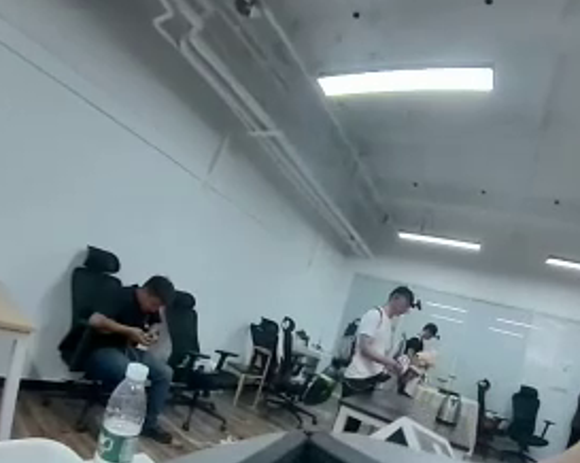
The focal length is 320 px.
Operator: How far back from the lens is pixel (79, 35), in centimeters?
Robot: 198.1 centimeters
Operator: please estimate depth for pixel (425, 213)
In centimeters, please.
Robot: 578.0 centimeters
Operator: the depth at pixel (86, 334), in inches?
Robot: 71.2 inches
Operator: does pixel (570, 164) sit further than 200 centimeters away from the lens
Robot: Yes
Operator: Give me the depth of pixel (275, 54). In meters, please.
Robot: 3.130 meters
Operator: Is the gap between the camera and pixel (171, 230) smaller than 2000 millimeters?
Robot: No
